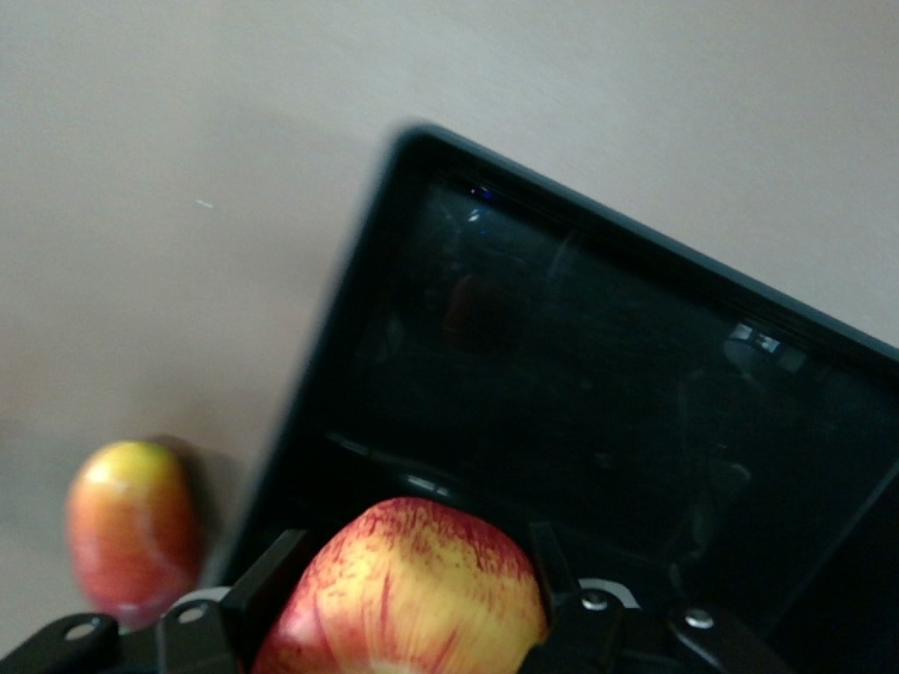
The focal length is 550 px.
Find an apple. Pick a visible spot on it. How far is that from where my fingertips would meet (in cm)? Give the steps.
Where the fingertips would meet: pixel (419, 548), depth: about 16.4 cm
Apple: pixel (409, 597), depth: about 11.4 cm
Forward = object depth - fingertip depth = 11.4 - 16.4 = -5.0 cm
Right of the fingertips: about 0.1 cm
Down from the fingertips: about -0.9 cm
Straight-line distance = sqrt(forward^2 + right^2 + down^2) = sqrt((-5.0)^2 + 0.1^2 + (-0.9)^2) = 5.1 cm
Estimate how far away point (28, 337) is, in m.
0.319
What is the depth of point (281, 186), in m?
0.282
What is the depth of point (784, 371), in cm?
29.0
